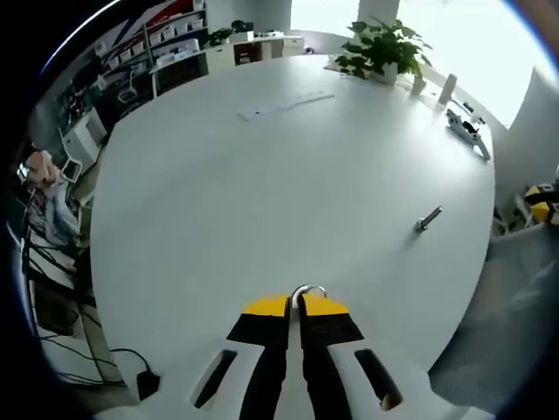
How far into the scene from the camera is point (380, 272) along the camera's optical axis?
211 mm

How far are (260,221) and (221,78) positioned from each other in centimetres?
70.8

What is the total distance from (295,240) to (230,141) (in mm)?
241

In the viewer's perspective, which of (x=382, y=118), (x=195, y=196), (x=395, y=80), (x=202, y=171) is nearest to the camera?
(x=195, y=196)

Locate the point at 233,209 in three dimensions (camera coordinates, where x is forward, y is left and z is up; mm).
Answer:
(254, 82, 6)

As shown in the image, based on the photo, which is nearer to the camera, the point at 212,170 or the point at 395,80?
the point at 212,170

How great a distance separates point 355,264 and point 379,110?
1.517 ft

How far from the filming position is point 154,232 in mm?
231

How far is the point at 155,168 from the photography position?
30.2 cm

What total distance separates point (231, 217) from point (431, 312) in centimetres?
31.8

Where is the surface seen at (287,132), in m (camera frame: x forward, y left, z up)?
(0.349, 0.007, 0.164)

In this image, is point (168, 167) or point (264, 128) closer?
point (168, 167)

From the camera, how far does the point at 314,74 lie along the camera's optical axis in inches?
22.73

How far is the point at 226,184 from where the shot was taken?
0.911 feet

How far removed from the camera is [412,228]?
0.243 meters

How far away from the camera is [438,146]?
0.376 m

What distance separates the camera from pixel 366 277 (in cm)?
20.8

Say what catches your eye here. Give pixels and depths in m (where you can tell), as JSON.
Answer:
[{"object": "big rounded table", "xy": [262, 175], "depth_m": 0.287}, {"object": "leafy green potted plant", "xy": [382, 45]}]
